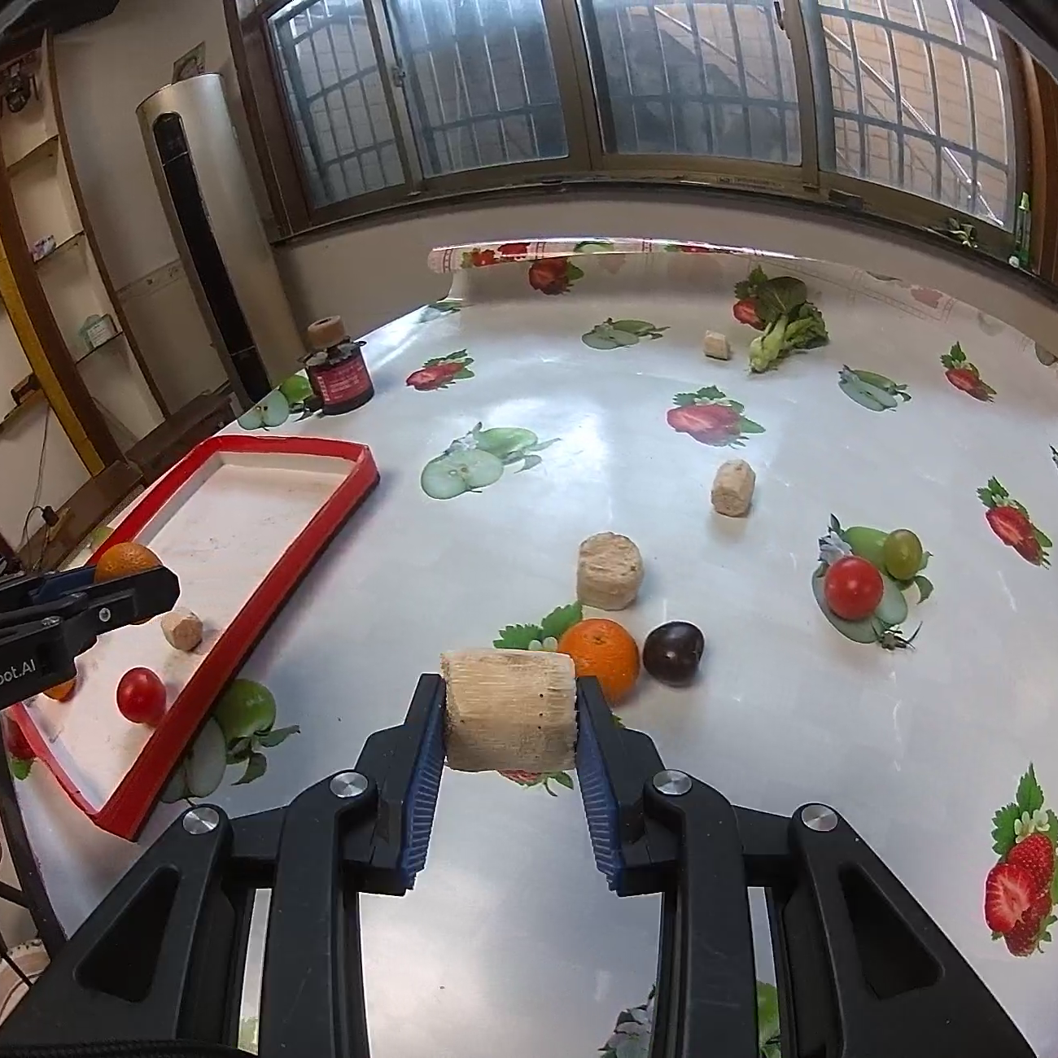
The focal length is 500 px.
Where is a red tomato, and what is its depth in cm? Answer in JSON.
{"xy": [851, 585], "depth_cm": 19.8}
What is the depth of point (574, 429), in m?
0.360
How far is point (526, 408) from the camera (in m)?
0.392
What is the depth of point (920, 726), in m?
0.162
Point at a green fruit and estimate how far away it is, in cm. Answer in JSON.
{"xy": [901, 548], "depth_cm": 20.9}
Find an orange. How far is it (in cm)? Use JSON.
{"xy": [603, 652], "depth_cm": 19.3}
